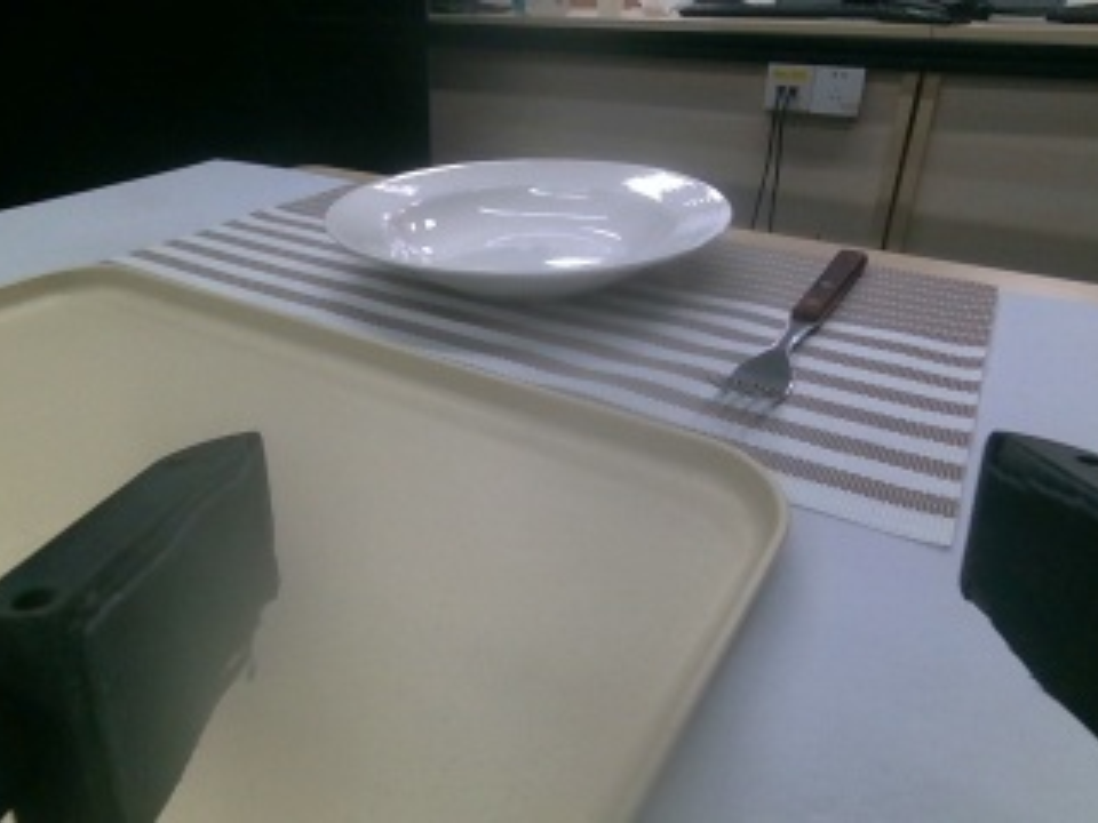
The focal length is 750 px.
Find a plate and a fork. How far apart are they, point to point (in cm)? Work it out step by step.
Plate: at (509, 228), depth: about 44.7 cm
Fork: at (763, 378), depth: about 29.5 cm
Difference in the image plane: about 14.6 cm
Depth difference = 44.7 - 29.5 = 15.2 cm
Distance = sqrt(difference in the image plane^2 + depth difference^2) = sqrt(14.6^2 + 15.2^2) = 21.1 cm
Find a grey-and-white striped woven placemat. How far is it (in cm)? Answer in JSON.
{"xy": [862, 444], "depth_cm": 25.5}
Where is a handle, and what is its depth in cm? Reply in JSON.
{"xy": [842, 272], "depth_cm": 37.3}
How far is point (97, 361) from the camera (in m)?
0.309
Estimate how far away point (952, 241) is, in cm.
135.3
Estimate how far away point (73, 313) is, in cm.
35.4
